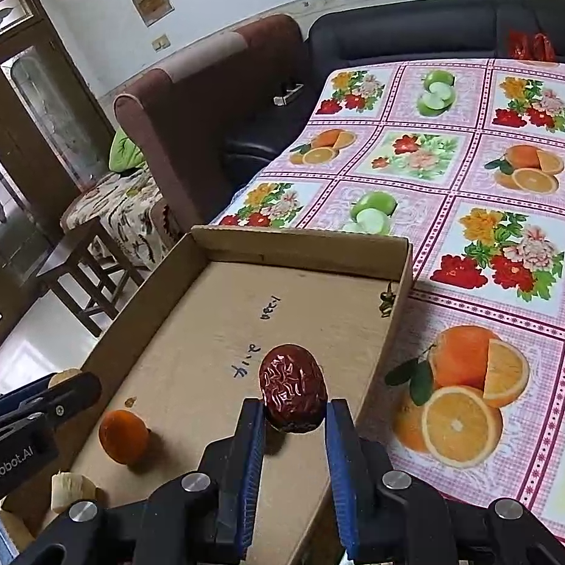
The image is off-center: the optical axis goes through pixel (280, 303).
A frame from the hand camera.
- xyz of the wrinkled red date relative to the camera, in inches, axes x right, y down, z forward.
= 0.0, 0.8, 4.9
